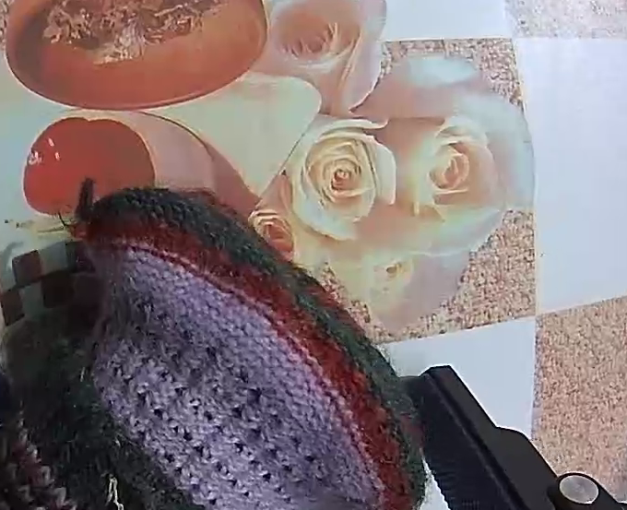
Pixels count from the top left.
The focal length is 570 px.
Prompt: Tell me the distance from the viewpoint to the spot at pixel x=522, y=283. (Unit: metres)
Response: 0.141

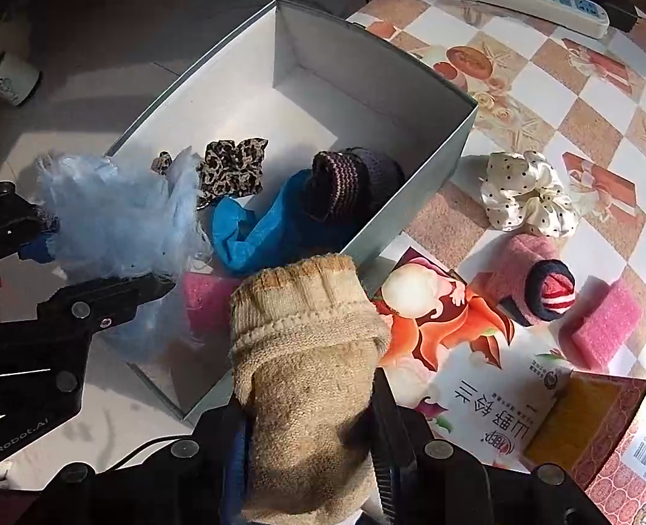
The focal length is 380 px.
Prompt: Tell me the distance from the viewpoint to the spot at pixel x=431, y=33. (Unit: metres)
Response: 0.351

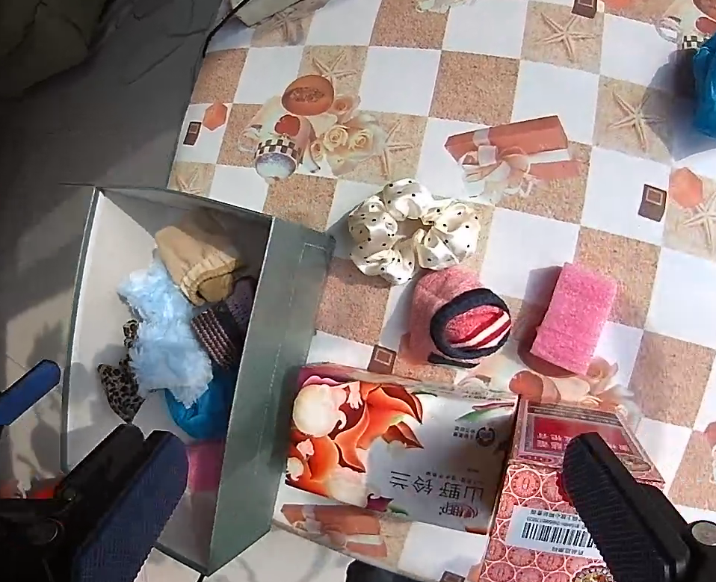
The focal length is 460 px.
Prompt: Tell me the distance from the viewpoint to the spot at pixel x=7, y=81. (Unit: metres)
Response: 1.243

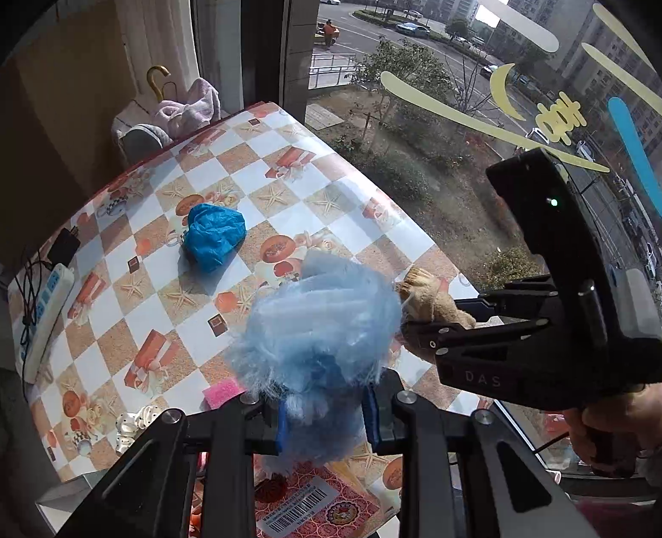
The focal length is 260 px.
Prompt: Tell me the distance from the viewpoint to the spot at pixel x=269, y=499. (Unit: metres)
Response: 0.118

